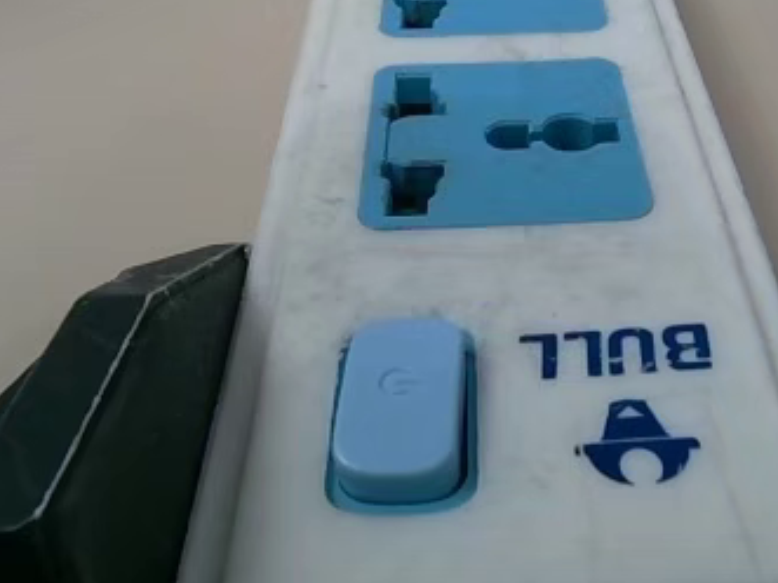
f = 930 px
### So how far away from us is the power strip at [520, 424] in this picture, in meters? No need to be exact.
0.08 m

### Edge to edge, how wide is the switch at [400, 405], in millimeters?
11 mm

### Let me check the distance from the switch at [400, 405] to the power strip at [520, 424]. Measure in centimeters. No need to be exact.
1 cm

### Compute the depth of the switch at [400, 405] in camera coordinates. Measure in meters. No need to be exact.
0.08 m

